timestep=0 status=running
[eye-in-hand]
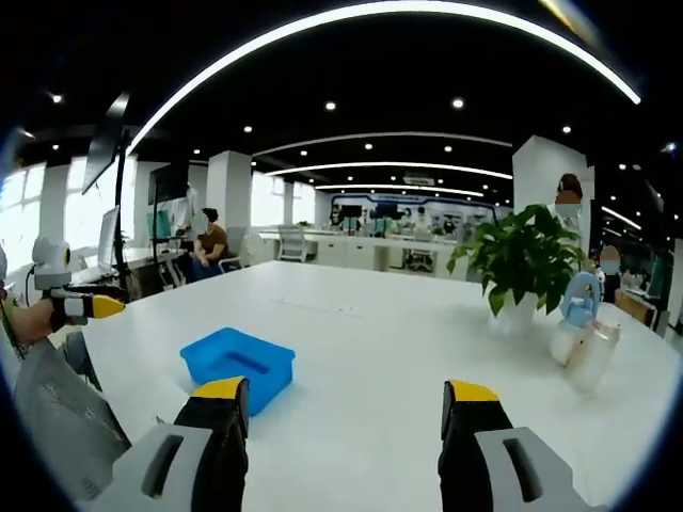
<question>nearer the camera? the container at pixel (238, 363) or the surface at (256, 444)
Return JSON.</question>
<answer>{"result": "surface at (256, 444)"}</answer>
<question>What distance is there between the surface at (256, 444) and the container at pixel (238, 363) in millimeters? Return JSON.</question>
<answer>{"result_mm": 180}</answer>
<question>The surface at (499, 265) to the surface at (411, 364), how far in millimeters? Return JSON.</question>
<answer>{"result_mm": 301}</answer>
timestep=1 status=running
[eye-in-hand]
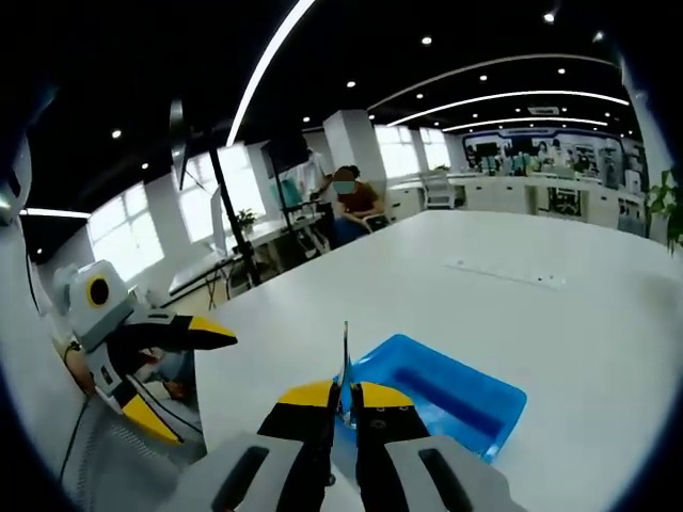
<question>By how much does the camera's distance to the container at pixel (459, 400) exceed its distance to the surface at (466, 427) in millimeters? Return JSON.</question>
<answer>{"result_mm": 27}</answer>
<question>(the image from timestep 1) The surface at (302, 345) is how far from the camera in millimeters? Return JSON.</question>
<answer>{"result_mm": 360}</answer>
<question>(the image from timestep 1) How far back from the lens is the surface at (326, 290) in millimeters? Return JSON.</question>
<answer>{"result_mm": 534}</answer>
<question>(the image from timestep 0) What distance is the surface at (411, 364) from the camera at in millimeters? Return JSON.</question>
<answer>{"result_mm": 386}</answer>
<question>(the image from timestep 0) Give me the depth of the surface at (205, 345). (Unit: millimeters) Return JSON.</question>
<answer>{"result_mm": 329}</answer>
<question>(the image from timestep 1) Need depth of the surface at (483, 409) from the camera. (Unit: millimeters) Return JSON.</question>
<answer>{"result_mm": 157}</answer>
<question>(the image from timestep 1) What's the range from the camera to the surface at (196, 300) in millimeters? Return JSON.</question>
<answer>{"result_mm": 3032}</answer>
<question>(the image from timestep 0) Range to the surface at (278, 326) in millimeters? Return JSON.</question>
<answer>{"result_mm": 517}</answer>
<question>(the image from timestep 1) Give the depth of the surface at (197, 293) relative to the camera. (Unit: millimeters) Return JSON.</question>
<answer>{"result_mm": 3368}</answer>
